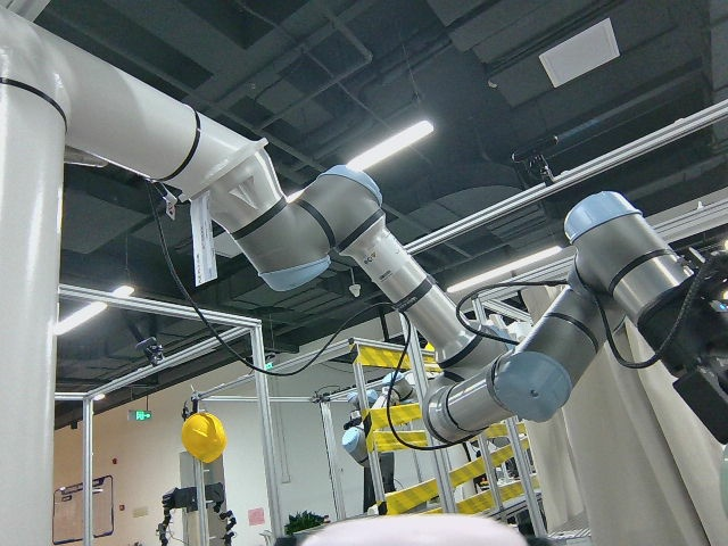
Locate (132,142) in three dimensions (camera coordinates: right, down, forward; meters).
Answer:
(-0.307, -0.170, 0.694)

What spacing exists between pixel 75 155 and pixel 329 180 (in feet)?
1.31

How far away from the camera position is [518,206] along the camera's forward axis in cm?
144.1

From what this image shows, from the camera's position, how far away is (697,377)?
43.7 cm

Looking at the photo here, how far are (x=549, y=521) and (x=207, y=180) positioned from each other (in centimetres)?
191.1

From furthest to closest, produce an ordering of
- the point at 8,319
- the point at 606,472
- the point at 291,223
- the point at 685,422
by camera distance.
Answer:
1. the point at 606,472
2. the point at 685,422
3. the point at 291,223
4. the point at 8,319

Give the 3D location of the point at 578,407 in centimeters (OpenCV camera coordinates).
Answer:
(73.3, 47.0, 181.0)

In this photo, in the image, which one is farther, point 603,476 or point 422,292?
point 603,476

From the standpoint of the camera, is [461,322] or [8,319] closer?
[8,319]

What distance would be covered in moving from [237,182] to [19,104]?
308mm

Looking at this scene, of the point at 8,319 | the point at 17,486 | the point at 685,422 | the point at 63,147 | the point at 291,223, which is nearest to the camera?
the point at 17,486

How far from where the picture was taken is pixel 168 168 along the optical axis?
75.0 cm

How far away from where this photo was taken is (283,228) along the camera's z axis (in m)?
0.86

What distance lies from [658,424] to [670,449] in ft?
0.26

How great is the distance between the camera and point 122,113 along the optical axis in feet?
2.20

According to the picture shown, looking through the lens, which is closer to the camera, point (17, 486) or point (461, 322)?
point (17, 486)

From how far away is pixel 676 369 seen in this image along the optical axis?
48.0 centimetres

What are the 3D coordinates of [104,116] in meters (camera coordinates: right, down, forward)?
(-0.326, -0.193, 0.655)

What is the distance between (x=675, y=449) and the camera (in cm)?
155.8

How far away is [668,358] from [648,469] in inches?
54.75

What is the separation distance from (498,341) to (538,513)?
1328 millimetres

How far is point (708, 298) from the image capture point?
1.571ft

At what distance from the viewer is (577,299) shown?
609 millimetres
